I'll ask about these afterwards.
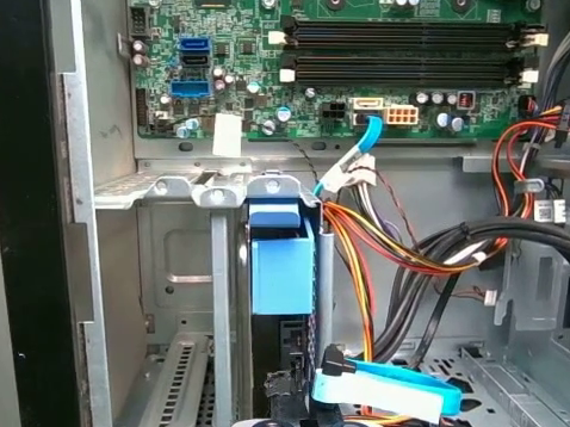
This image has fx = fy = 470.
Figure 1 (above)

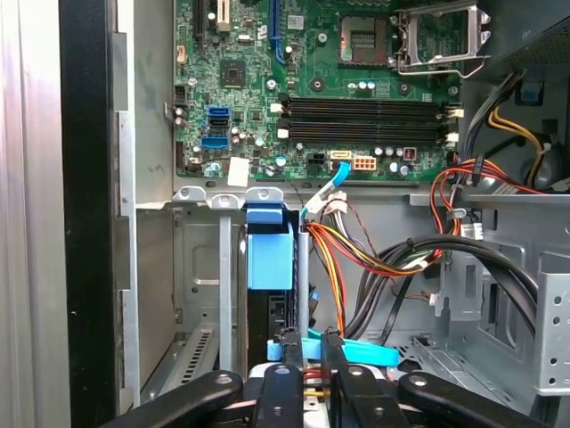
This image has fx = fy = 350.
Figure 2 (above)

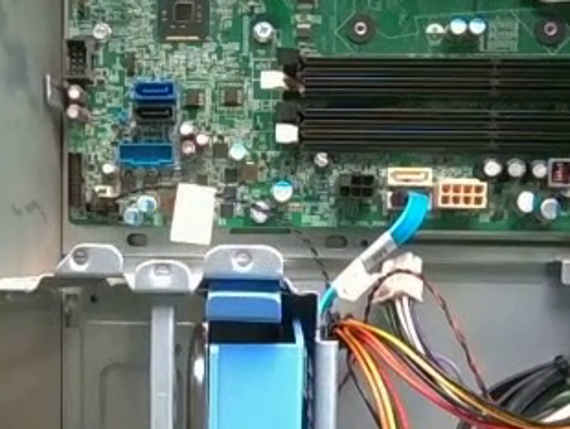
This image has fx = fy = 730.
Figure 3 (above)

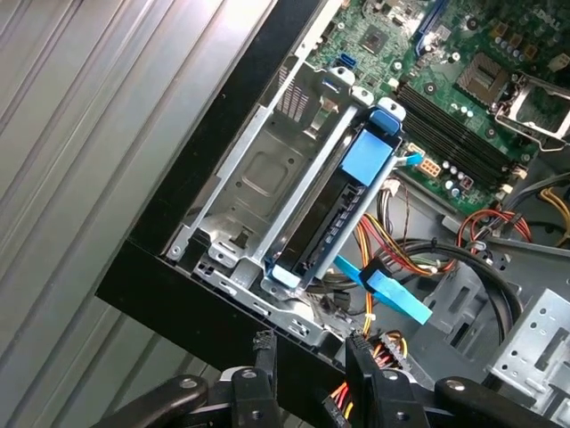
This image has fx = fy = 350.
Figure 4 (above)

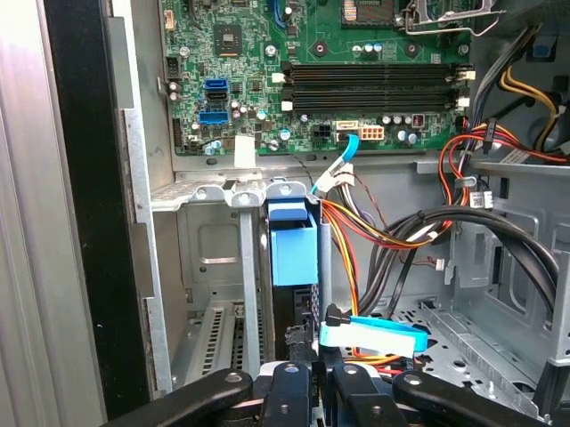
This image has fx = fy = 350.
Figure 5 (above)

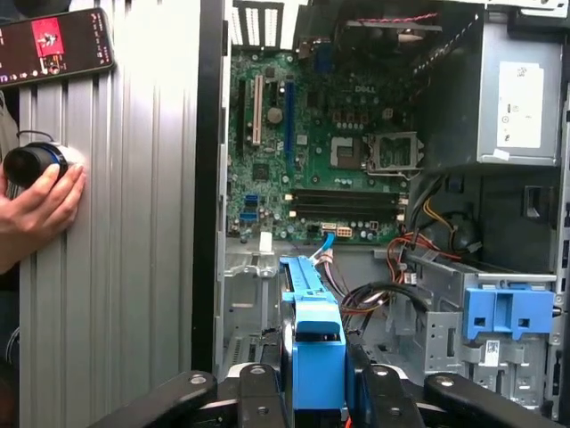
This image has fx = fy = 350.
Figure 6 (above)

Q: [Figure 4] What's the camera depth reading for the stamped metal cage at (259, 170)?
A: About 35.4 cm.
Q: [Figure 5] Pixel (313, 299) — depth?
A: Pixel (313, 299) sits about 17.2 cm away.
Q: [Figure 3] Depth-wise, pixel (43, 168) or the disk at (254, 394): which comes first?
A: The closer one is the disk at (254, 394).
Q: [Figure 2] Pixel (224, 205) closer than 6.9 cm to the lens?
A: nope
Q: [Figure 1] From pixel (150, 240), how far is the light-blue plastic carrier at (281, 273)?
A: Around 17.6 cm, point to point.
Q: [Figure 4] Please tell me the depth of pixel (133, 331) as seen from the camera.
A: The depth is 35.7 cm.
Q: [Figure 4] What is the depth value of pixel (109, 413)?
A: I'd say 36.0 cm.
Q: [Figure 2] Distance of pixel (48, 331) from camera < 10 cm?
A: nope
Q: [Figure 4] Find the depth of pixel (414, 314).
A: That's 16.3 cm.
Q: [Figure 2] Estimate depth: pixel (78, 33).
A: 13.9 cm or so.
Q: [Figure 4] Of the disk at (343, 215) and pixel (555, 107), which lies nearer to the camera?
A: The nearer one is the disk at (343, 215).
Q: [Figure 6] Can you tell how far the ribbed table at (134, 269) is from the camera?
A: It's about 47.3 cm away.
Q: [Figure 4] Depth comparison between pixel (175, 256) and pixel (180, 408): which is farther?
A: Pixel (175, 256) is the more distant one.
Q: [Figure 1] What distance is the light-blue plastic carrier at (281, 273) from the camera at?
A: 16.2 cm, roughly.
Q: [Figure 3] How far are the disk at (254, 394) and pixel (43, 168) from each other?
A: It comes to 15.6 cm.
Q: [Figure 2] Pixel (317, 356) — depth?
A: I'd say 16.5 cm.
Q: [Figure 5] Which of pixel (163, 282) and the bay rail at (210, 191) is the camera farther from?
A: It's pixel (163, 282).
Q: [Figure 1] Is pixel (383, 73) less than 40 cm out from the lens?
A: yep
